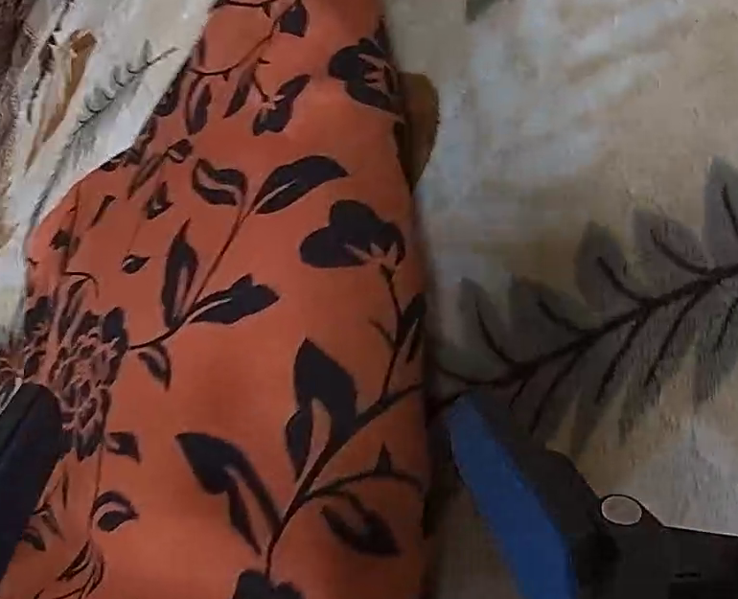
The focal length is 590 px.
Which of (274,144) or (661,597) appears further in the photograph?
(274,144)

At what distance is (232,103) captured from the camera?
0.203 m

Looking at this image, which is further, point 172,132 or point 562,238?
point 172,132

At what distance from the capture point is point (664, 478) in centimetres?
11.7

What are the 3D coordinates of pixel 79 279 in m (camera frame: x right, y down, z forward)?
(-0.135, -0.007, 0.254)

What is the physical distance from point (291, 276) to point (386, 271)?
1.04 inches

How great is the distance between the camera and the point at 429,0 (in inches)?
7.89

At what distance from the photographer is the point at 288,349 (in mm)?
156

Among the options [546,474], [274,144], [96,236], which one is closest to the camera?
[546,474]

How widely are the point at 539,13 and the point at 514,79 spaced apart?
0.024 metres

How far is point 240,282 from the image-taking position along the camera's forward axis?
0.174m

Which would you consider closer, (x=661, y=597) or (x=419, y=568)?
(x=661, y=597)

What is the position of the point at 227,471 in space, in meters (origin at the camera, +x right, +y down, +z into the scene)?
(-0.038, 0.049, 0.158)

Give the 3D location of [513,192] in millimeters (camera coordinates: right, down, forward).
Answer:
(42, -29, 164)

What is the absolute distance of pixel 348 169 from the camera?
171 millimetres

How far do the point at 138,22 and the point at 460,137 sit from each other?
31.9cm

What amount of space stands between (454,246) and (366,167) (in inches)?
1.38

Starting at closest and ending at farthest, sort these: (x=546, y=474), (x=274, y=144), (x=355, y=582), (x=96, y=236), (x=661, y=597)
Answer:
1. (x=661, y=597)
2. (x=546, y=474)
3. (x=355, y=582)
4. (x=274, y=144)
5. (x=96, y=236)

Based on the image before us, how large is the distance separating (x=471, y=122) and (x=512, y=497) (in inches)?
4.89

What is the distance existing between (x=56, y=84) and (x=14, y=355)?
263mm

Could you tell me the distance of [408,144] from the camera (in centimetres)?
19.5

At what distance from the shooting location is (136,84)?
0.356 metres

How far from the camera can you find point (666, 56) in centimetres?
13.8
